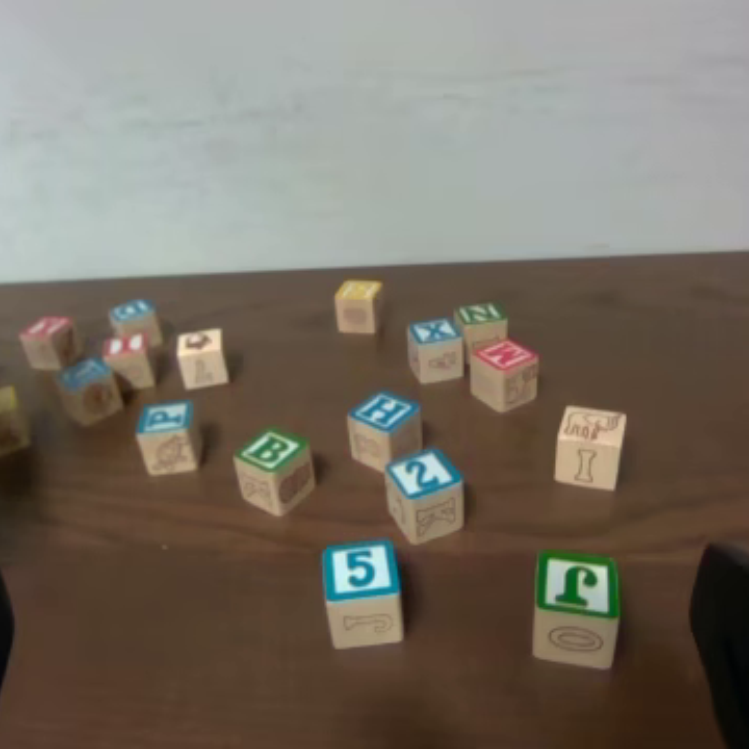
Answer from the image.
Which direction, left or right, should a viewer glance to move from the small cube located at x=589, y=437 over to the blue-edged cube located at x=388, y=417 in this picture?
Left.
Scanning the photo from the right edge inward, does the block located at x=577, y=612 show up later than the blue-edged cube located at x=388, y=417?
No.
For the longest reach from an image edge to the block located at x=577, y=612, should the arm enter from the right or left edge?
Left.
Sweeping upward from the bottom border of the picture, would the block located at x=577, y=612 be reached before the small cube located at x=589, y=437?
Yes.
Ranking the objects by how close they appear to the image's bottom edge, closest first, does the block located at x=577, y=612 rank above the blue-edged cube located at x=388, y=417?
Yes.
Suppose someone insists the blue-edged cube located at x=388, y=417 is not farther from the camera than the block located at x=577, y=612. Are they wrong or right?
Wrong.
